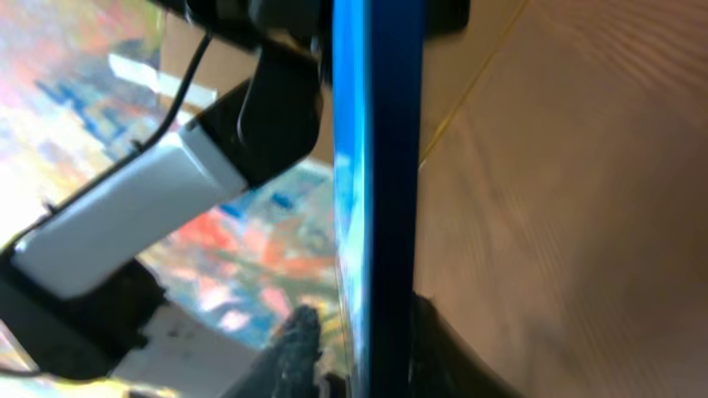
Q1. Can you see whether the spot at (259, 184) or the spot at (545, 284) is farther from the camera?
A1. the spot at (545, 284)

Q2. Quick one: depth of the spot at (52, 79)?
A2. 31.5 inches

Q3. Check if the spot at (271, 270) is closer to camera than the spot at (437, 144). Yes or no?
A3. no

